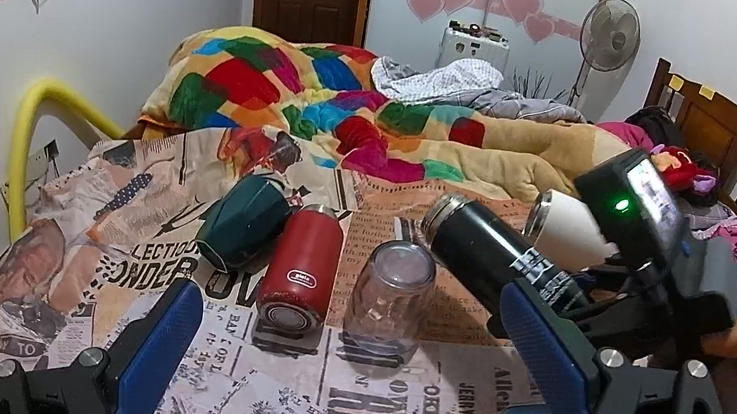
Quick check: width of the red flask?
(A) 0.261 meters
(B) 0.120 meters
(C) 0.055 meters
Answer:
C
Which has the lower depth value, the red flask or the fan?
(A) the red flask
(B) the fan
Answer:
A
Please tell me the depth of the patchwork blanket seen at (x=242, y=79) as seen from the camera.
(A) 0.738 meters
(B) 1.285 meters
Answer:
A
